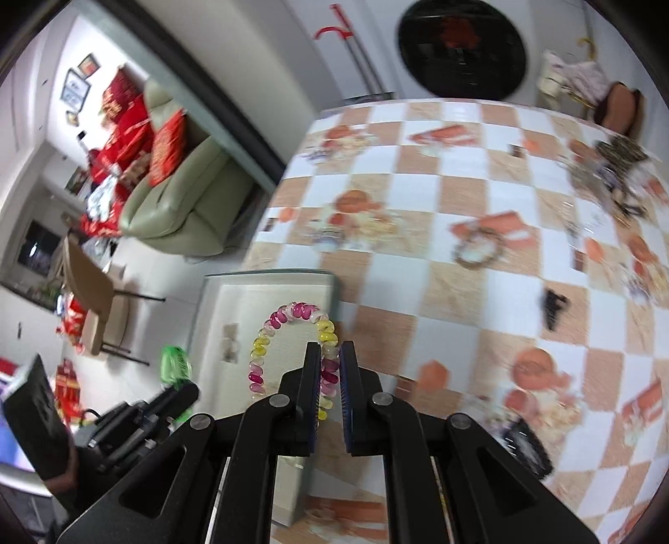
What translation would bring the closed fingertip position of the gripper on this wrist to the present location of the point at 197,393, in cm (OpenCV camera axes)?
(-10.8, 5.2, 4.8)

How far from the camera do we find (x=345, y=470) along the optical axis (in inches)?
8.47

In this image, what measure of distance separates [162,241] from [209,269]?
0.316 metres

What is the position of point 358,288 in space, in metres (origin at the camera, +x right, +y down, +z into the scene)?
(0.034, 0.003, 0.288)

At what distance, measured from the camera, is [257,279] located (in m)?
0.336

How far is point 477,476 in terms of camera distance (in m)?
0.042

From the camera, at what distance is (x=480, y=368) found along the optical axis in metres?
0.202

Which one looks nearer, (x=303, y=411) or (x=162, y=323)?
(x=303, y=411)

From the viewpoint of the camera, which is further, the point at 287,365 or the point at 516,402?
the point at 287,365

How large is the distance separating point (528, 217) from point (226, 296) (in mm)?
423

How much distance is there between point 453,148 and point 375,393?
35.7cm

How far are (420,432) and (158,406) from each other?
18.7 cm

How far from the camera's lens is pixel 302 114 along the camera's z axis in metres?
0.762

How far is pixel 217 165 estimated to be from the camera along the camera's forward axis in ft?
2.876

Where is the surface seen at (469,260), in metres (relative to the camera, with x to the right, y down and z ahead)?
(0.151, -0.027, 0.244)

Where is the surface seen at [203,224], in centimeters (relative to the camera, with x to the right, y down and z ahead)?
(-50.0, -24.5, 92.9)

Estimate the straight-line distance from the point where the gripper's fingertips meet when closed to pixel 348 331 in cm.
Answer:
14.7

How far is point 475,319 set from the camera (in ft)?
0.724

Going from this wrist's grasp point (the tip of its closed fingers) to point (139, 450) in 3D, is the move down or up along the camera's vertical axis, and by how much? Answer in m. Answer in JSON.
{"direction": "down", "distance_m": 0.069}

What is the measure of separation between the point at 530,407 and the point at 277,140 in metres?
1.112

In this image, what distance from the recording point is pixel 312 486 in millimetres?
219

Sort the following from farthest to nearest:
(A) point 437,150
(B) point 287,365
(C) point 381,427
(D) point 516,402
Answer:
(A) point 437,150 > (B) point 287,365 > (D) point 516,402 > (C) point 381,427

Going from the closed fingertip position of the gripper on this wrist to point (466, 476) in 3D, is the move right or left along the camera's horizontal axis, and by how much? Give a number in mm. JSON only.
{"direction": "right", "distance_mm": 33}

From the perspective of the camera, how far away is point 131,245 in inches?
86.55

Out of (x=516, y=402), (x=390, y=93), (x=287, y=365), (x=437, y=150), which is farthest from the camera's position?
(x=390, y=93)

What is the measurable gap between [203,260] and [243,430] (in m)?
1.514

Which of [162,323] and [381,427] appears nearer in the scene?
[381,427]
